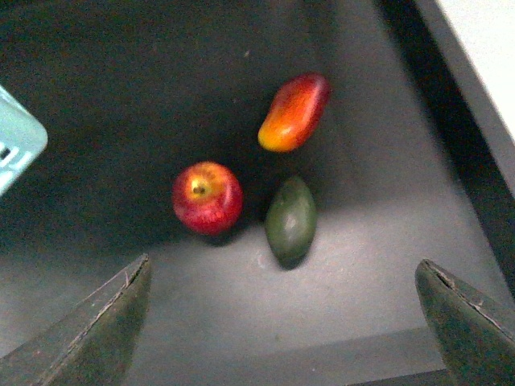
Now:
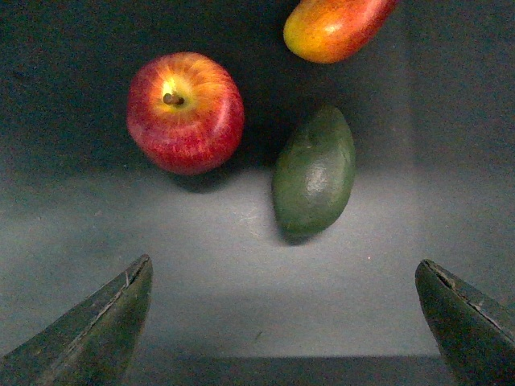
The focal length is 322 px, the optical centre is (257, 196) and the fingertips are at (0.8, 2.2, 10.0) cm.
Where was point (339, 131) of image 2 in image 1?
[300, 190]
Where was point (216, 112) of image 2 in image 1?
[224, 192]
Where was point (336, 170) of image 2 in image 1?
[301, 213]
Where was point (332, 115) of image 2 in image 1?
[294, 181]
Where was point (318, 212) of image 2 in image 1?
[294, 241]
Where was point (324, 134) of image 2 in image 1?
[290, 193]
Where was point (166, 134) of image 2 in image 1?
[197, 210]
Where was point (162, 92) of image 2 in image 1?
[192, 187]
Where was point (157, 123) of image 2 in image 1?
[191, 205]
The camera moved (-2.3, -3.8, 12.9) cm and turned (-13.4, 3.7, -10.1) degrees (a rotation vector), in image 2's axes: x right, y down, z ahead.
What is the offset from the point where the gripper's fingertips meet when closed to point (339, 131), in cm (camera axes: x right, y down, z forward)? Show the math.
Same point in image 1: (300, 190)
Lens distortion: small
Without the rotation = (300, 190) rotated by (13.4, -3.7, 10.1) degrees = (287, 120)
Shift in x = 287 − 339 = -52 px
Pixels from centre = 287 − 257 = 30 px
Depth = (focal length × move right − pixels from centre × move ahead) / shift = (322 × (-2.3) − 30 × 12.9) / (-52) = (-740.6 − 387) / (-52) = -1127.6 / (-52) = 21.7 cm
Right of the camera = (x − centre x) × depth / focal length = (339 − 257) × 21.7 / 322 = 5.5 cm
Down from the camera = (y − centre y) × depth / focal length = (131 − 196) × 21.7 / 322 = -4.4 cm
From the fingertips = (right, down, depth) − fingertips = (5.5, -4.4, 21.7) − (0.8, 2.2, 10.0) = (4.7, -6.6, 11.7) cm
If I closed now, would that point be between the fingertips? no
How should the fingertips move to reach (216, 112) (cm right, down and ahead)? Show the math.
Same point in image 1: (224, 192)
Lens distortion: small
Without the rotation = (224, 192) rotated by (13.4, -3.7, 10.1) degrees = (209, 107)
Shift in x = 209 − 216 = -7 px, too small to triangulate
Depth ≈ 19.4 cm
Right of the camera = (x − centre x) × depth / focal length = (216 − 257) × 19.4 / 322 = -2.5 cm
Down from the camera = (y − centre y) × depth / focal length = (112 − 196) × 19.4 / 322 = -5.1 cm
From the fingertips = (right, down, depth) − fingertips = (-2.5, -5.1, 19.4) − (0.8, 2.2, 10.0) = (-3.3, -7.3, 9.4) cm
If I closed now, would that point be between the fingertips? no
